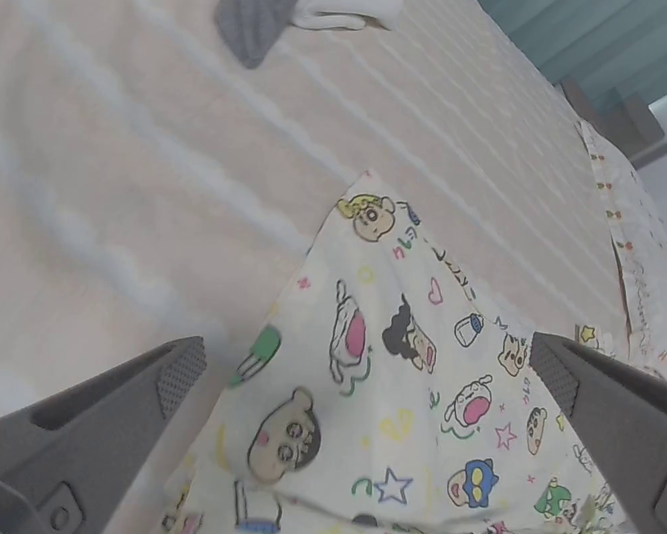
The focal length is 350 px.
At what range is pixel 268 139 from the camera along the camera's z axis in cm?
23.5

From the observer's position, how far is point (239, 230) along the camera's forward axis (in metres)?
0.20

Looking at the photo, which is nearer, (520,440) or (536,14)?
(520,440)

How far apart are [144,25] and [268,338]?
23.2cm

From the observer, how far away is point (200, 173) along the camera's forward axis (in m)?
0.20

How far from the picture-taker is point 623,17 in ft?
2.74

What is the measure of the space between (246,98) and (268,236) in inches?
4.25

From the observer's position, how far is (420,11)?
490 mm

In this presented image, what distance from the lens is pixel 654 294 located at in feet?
1.78

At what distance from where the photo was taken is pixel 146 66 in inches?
7.59

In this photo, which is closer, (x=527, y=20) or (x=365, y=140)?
(x=365, y=140)

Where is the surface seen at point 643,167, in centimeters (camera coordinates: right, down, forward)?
(121.3, -31.6, 100.9)

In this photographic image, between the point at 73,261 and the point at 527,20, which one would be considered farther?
the point at 527,20

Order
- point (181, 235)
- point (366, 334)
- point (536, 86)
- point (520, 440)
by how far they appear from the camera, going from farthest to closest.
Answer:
point (536, 86)
point (520, 440)
point (366, 334)
point (181, 235)

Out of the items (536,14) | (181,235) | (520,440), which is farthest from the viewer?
(536,14)

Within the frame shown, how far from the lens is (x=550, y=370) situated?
86 mm

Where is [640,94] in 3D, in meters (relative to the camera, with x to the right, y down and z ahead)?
(1.398, -0.694, 1.076)

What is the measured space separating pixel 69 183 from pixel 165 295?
0.257 ft

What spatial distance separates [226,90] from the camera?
225 millimetres

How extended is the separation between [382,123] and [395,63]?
4.86 inches

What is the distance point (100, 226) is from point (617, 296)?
79.3 cm

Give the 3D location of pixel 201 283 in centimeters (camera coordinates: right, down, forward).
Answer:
(-7.1, 1.1, 18.6)

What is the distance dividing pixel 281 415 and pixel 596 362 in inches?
6.10
